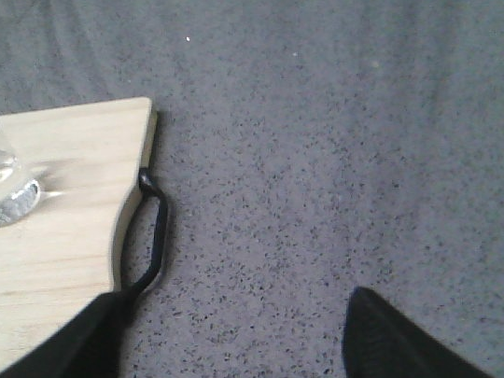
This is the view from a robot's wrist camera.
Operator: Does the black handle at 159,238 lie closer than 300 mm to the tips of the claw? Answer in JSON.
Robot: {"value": true}
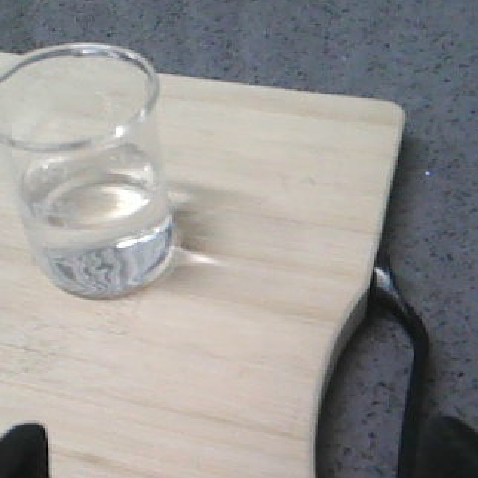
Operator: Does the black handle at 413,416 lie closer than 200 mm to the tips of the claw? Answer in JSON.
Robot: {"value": true}
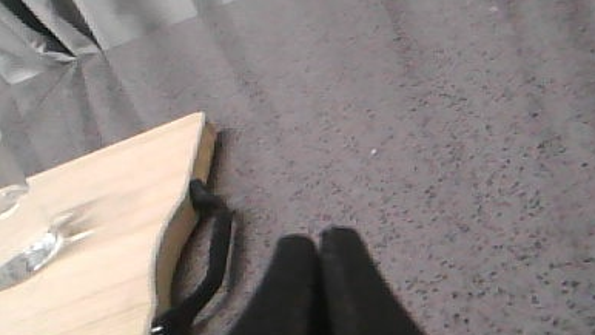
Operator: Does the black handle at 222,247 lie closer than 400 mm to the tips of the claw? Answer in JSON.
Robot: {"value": true}
